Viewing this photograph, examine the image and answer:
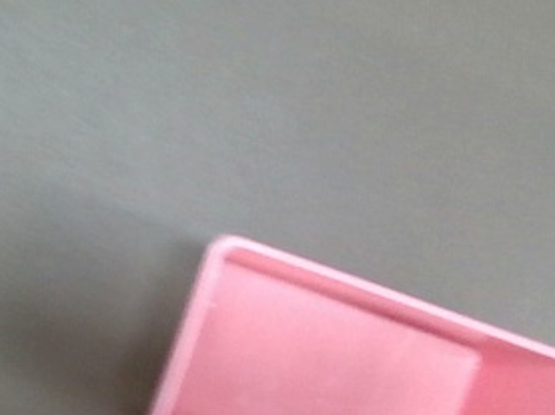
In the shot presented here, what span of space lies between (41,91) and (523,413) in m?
0.228

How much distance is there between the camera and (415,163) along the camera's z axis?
1.120 feet

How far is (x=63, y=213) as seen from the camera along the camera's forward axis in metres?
0.310

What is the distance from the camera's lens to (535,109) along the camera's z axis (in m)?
0.353

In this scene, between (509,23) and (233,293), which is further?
(509,23)

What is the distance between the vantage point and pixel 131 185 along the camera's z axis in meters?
0.316

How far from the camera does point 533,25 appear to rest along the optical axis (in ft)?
1.156

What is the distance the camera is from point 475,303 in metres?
0.347

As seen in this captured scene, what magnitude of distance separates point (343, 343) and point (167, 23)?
151mm

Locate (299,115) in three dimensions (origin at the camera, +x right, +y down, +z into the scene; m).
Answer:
(0.008, -0.038, 0.331)

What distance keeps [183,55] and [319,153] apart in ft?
0.227

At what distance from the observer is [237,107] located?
32.6cm

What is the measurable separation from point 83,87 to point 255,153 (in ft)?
0.246

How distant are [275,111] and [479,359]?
13.8 cm

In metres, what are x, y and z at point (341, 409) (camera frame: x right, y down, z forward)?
(0.027, 0.087, 0.332)

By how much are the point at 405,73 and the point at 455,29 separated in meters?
0.028

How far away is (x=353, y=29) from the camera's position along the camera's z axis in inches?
13.22

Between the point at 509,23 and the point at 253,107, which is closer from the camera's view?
the point at 253,107

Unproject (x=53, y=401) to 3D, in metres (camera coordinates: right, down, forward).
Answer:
(-0.093, 0.081, 0.309)

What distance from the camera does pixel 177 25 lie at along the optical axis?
1.052 ft
